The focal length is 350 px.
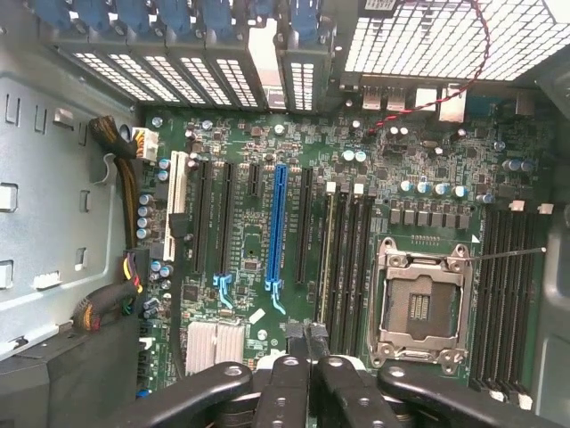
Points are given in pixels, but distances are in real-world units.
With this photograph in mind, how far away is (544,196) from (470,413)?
250mm

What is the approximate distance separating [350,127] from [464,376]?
0.215m

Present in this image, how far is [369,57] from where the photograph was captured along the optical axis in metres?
0.216

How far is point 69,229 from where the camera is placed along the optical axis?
218mm

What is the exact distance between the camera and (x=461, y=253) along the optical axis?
10.68 inches

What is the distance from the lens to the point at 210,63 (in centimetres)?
19.3

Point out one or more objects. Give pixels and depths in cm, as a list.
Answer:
- empty CPU socket [420, 304]: 27.3 cm

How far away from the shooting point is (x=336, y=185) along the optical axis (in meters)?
0.271

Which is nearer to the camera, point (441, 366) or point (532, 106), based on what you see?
point (532, 106)

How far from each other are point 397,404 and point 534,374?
0.806 ft

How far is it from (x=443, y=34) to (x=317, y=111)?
104 mm

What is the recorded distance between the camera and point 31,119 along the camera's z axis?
0.590 feet

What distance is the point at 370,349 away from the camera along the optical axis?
0.276 m

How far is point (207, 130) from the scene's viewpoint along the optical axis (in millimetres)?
283

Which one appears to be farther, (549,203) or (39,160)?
(549,203)

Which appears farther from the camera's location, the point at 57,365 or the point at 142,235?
the point at 142,235

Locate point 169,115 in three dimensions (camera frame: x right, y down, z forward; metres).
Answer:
(-0.093, -0.084, 0.285)

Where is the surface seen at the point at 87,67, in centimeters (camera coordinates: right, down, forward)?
(-11.8, -9.1, 20.8)
